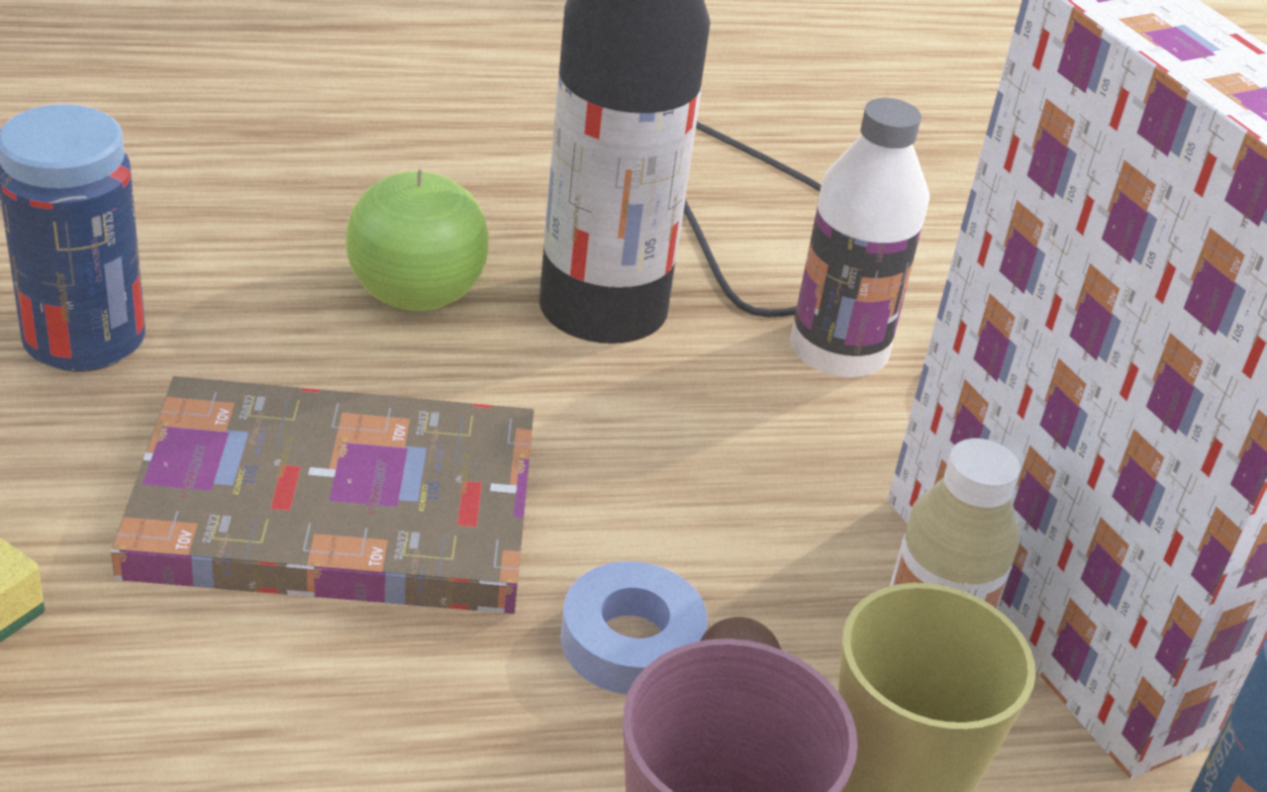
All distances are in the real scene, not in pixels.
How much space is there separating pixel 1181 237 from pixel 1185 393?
2.50 inches

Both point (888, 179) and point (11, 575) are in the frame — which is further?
point (888, 179)

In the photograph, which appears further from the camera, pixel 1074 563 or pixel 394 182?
pixel 394 182

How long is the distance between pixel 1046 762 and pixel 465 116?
59.7 cm

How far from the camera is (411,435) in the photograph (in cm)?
87.5

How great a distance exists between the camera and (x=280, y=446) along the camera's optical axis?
2.814 ft

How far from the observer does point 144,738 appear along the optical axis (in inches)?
29.01

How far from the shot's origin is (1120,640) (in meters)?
0.759

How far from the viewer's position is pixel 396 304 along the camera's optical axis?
96.4cm

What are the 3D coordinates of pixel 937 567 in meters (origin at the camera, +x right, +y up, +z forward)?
(0.133, -0.075, 0.756)

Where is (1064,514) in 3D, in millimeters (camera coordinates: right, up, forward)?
(193, -53, 774)

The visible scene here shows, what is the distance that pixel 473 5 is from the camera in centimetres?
128.1

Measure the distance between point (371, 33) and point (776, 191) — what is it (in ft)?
1.063

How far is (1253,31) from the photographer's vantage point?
1388 millimetres

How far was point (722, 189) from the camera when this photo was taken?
112.1 cm

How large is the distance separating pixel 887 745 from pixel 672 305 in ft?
1.307

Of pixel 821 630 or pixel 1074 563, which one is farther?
pixel 821 630
